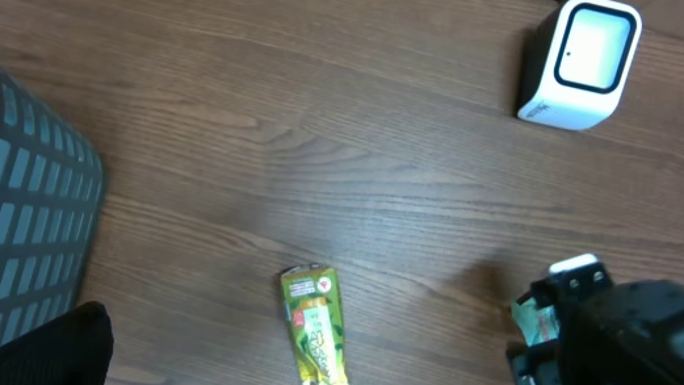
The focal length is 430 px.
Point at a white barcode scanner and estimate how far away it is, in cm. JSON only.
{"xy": [583, 42], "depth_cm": 43.8}
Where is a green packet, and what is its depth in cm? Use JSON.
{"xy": [309, 280], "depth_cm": 41.7}
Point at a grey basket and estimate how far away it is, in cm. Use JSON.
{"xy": [3, 167], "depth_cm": 24.9}
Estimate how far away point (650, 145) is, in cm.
51.3
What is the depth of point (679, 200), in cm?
50.5
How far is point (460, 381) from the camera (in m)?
0.45
